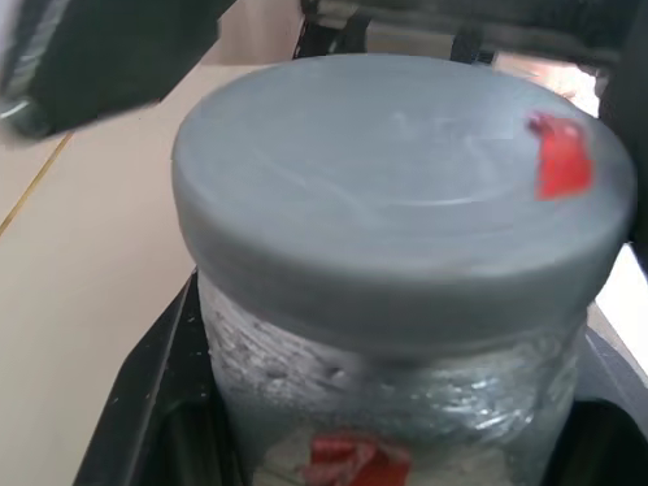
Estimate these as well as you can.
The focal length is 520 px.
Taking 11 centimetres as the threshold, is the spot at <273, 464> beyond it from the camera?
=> no
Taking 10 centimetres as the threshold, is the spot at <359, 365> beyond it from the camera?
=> no
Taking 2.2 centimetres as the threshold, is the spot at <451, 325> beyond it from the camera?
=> yes
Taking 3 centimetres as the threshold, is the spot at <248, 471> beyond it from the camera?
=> yes
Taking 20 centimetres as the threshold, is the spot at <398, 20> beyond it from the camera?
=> no
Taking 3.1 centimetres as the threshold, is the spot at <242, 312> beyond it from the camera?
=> yes
